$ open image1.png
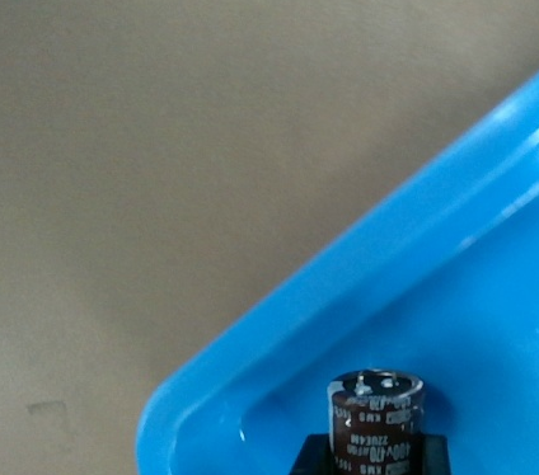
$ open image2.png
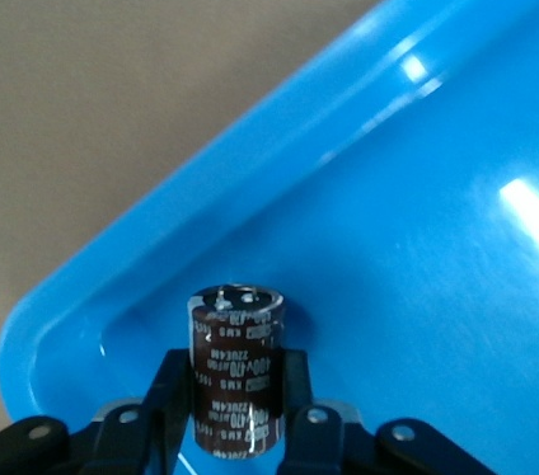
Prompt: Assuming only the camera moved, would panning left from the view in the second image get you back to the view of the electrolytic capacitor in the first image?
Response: yes

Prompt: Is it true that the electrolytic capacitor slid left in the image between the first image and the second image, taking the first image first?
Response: yes

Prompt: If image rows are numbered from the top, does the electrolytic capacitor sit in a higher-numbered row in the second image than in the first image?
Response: no

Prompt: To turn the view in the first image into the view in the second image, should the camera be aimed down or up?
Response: down

